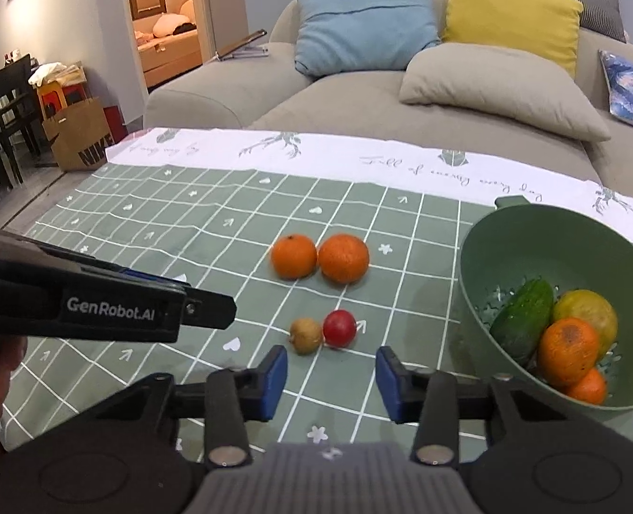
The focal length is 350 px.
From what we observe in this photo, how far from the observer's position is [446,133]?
0.563 meters

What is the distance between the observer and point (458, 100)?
60.6cm

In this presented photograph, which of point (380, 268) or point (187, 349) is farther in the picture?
point (380, 268)

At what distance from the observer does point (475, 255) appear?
0.822 feet

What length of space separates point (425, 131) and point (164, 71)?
3.273 m

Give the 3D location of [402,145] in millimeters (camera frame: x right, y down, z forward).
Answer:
(136, -181, 539)

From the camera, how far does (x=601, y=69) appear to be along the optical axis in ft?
2.404

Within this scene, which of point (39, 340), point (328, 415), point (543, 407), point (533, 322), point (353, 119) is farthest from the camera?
point (353, 119)

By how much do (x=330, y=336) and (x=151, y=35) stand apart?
5084 millimetres

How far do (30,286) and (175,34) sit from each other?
454.7 centimetres

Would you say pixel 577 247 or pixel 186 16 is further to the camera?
pixel 186 16

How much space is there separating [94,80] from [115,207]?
200.1 cm

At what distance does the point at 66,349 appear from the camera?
0.277 meters

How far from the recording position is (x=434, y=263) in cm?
33.3

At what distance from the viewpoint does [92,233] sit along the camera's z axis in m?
0.431

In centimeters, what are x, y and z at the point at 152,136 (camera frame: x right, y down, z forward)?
(-36.1, -26.7, 68.8)

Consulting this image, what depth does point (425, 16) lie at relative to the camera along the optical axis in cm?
83.3

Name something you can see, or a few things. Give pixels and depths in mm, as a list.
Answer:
- beige sofa (337, 103): 703 mm
- cucumber (521, 322): 188 mm
- paper bag (80, 140): 1514 mm
- yellow-green fruit (591, 310): 198 mm
- small red fruit (340, 328): 264 mm
- green colander bowl (493, 254): 270 mm
